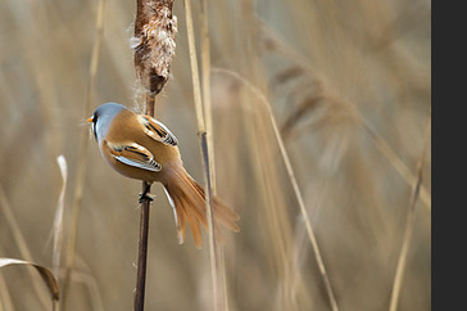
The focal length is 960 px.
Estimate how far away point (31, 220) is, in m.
0.843
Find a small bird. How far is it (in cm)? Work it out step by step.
Position in the image: (157, 165)
Endpoints: (98, 107), (236, 231)
Span in pixels = √((236 − 98)² + (231 − 107)²) = 186 px
True span ≈ 14.0 cm
Depth = focal length × true span / span in pixels = 960 × 14.0 / 186 = 72.3 cm
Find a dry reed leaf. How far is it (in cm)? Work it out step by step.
Position in the image: (58, 215)
Endpoints: (53, 266), (63, 156)
Span in pixels = √((63 − 53)² + (266 − 156)²) = 110 px
True span ≈ 8.5 cm
Depth = focal length × true span / span in pixels = 960 × 8.5 / 110 = 74.2 cm
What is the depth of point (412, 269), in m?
0.816
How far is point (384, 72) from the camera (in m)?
0.816
